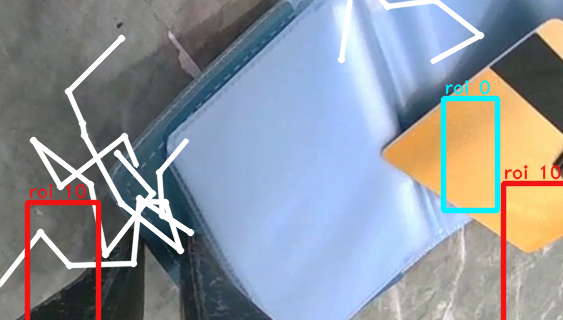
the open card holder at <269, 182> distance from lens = 16 cm
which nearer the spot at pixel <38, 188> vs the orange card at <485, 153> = The spot at pixel <38, 188>
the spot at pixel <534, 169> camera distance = 19 cm
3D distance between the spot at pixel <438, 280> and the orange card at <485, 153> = 6 cm
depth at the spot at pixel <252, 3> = 14 cm
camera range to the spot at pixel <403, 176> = 19 cm
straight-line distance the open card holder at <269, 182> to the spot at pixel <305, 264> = 3 cm
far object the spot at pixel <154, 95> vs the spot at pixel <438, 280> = The spot at pixel <438, 280>
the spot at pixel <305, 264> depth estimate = 17 cm
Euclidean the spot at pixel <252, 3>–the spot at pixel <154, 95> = 3 cm
